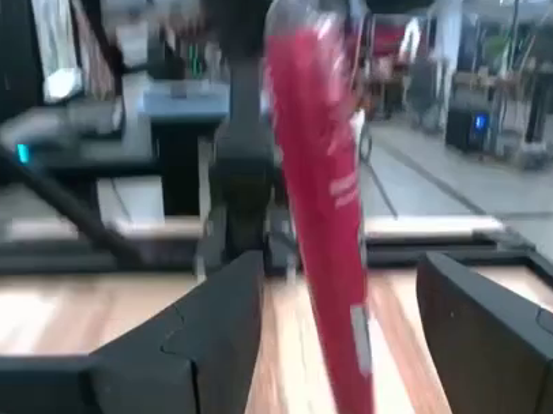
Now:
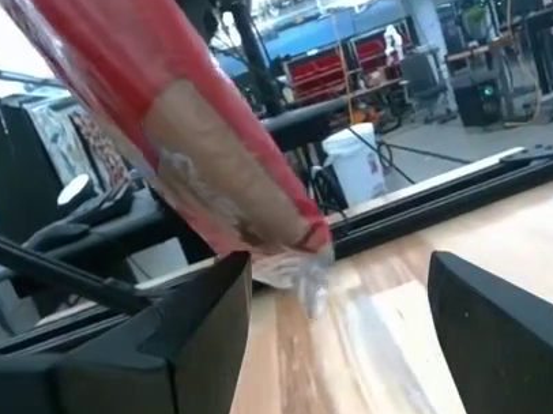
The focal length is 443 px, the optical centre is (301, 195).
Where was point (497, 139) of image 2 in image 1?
[471, 171]
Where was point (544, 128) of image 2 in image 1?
[515, 175]
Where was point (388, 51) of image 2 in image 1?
[404, 45]
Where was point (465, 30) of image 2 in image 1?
[480, 54]
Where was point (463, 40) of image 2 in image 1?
[475, 62]
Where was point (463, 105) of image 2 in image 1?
[452, 125]
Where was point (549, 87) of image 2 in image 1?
[533, 138]
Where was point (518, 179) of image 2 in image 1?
[482, 256]
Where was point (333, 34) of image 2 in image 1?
hidden
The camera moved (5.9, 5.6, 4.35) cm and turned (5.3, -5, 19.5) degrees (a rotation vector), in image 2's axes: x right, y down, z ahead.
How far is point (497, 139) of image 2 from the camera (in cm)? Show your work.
Same point in image 1: (471, 171)
Lens distortion: small
Corrected for the turn = (471, 171) rotated by (-5.3, 5, -19.5) degrees = (503, 147)
Disparity in y = 147 - 139 = 8 px, too small to triangulate
Depth by eye ≈ 392.4 cm
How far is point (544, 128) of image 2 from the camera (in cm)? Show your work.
Same point in image 1: (515, 175)
Lens distortion: small
Corrected for the turn = (515, 175) rotated by (-5.3, 5, -19.5) degrees = (549, 136)
Disparity in y = 136 - 128 = 8 px, too small to triangulate
Depth by eye ≈ 378.5 cm
